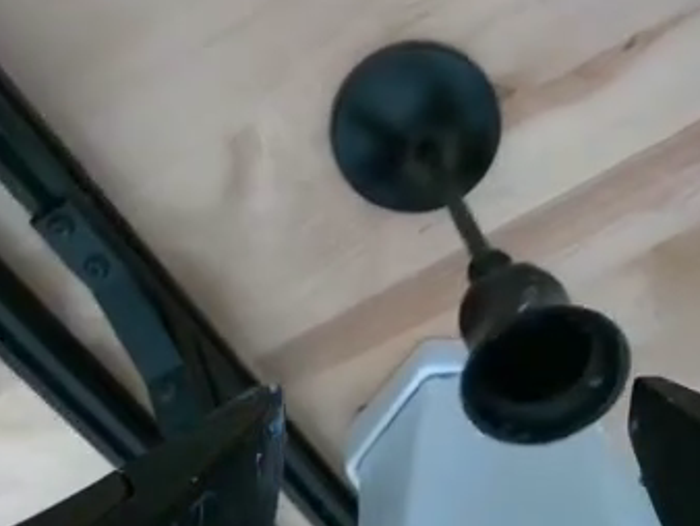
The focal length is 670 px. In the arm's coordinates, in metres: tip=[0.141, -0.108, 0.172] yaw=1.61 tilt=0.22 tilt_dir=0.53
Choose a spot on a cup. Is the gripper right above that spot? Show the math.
Cup: pixel (518, 317)
Spot straight below the gripper: (368, 99)
Error right in the image ~ 0.018 m
Error up in the image ~ -0.002 m
Image right, in the arm's axes = (cos(yaw), sin(yaw)) = (cos(1.61), sin(1.61)) = (-0.039, 0.999)
Image up, in the arm's axes = (-sin(yaw), cos(yaw)) = (-0.999, -0.039)
Move = error right * image right + error up * image up = 0.018 * (-0.039, 0.999) + (-0.002) * (-0.999, -0.039) = (0.001, 0.018) m
Goal = tip + move = (0.141, -0.108) + (0.001, 0.018) = (0.142, -0.090) m
Length of the move = sqrt(0.001**2 + 0.018**2) = 0.018 m
Lined up (within 0.02 m)? 0.018 < 0.02, so yes
